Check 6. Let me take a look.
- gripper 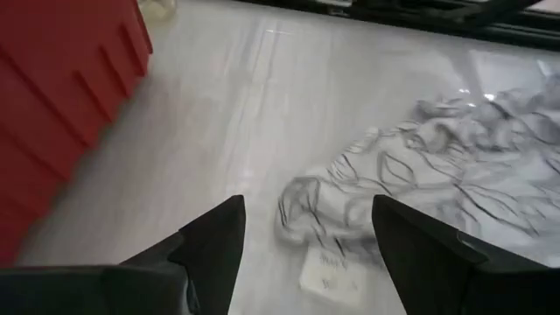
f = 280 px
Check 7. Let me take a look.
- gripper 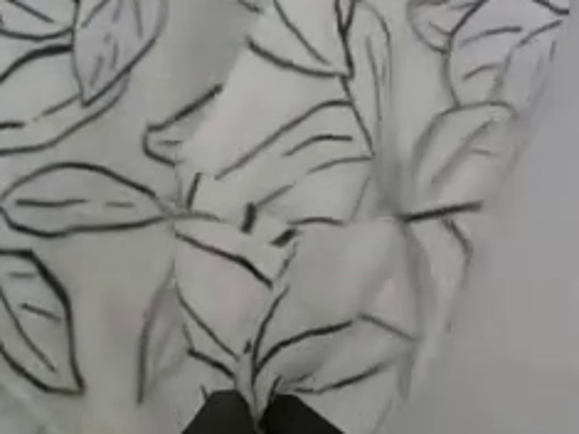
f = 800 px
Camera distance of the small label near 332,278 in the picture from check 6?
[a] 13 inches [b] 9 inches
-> b
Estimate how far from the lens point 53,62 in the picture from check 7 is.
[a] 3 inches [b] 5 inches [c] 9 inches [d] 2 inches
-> c
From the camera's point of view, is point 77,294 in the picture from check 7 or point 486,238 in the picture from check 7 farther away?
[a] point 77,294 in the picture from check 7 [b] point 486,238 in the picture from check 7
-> b
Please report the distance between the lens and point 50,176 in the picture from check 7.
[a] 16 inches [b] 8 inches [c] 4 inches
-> b
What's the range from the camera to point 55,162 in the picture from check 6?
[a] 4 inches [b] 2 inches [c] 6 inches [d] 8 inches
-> d
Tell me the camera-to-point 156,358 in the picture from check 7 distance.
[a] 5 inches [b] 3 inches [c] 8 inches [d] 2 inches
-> c
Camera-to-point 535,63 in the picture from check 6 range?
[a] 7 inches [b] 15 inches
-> b
